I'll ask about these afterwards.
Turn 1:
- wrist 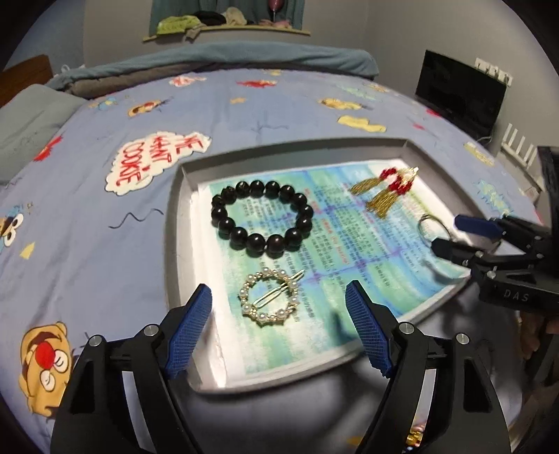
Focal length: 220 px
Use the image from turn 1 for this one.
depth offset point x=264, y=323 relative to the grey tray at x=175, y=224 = -0.024 m
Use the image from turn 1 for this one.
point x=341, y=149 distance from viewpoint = 0.233 m
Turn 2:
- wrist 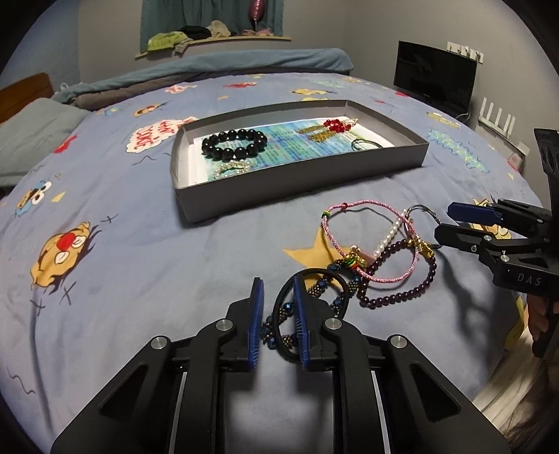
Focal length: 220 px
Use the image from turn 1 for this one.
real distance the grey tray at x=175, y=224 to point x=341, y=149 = 0.196 m
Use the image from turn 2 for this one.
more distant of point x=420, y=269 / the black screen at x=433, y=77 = The black screen at x=433, y=77
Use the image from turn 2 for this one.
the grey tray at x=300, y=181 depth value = 0.181 m
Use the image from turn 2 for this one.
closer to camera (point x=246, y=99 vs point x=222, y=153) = Point x=222, y=153
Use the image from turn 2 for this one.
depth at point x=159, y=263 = 0.134 m
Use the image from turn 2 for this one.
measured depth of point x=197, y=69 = 0.820 m
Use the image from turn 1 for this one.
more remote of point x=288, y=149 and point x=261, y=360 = Point x=288, y=149
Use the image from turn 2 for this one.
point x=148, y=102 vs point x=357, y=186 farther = Point x=148, y=102
